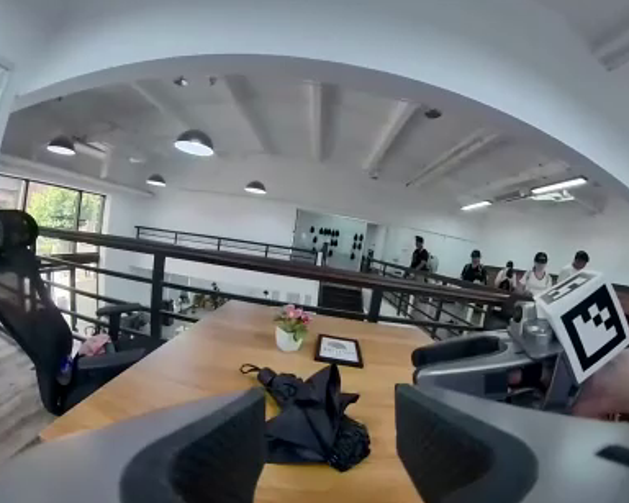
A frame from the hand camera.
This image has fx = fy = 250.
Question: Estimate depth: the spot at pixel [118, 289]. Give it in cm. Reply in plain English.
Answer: About 441 cm.

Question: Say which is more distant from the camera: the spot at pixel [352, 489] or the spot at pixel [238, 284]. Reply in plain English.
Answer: That would be the spot at pixel [238, 284].

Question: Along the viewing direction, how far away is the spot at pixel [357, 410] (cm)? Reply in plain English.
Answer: Estimated at 47 cm.

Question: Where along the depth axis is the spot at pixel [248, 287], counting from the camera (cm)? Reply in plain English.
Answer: About 595 cm from the camera.

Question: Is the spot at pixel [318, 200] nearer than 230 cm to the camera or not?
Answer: no

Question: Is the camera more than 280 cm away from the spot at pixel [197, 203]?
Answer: yes

